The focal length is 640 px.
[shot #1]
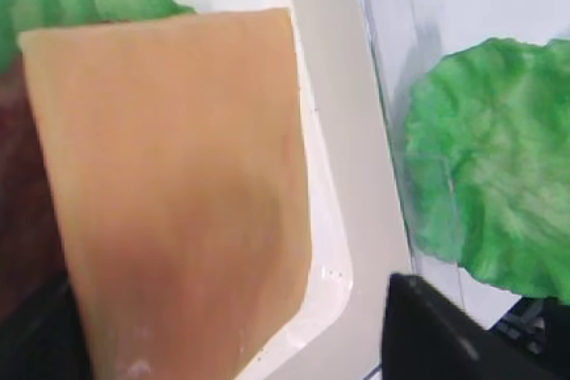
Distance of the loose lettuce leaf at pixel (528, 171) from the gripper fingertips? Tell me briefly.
The distance from the fingertips to the loose lettuce leaf at pixel (528, 171) is 18.1 cm.
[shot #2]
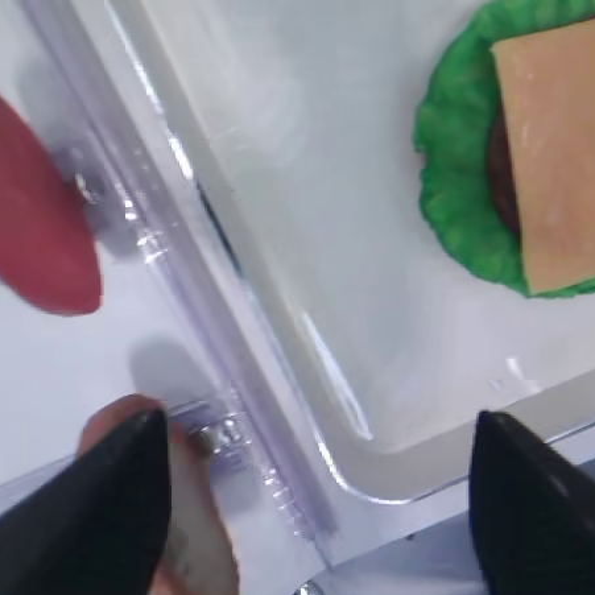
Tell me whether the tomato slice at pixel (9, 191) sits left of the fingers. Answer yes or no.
Yes.
